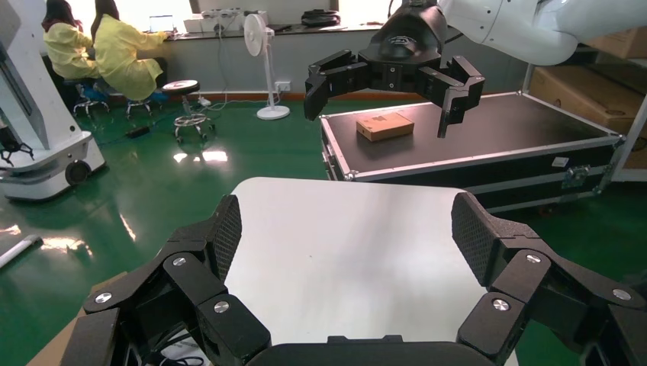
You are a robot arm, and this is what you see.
### I wonder if pixel (403, 146) is further away from the camera than pixel (14, 146).
nope

### Estimate the distance from the camera to pixel (48, 156). Round it.
2.1 m

### Tell me how far it is between pixel (48, 156) and pixel (68, 292). Round it.
1.0 m

### Tell me how far into the scene pixel (87, 193) sits, measured from the camera. Round it.
2.2 m

### Which is farther from the spot the photo was taken from, pixel (250, 95) or pixel (68, 292)?
pixel (250, 95)

### depth of pixel (179, 212)
Round it.
2.0 m

### Can you estimate how far pixel (14, 146) is from pixel (250, 95)? Round it.
2.2 m

### Next, the distance between pixel (403, 146) and pixel (179, 212). Round it.
1.4 m

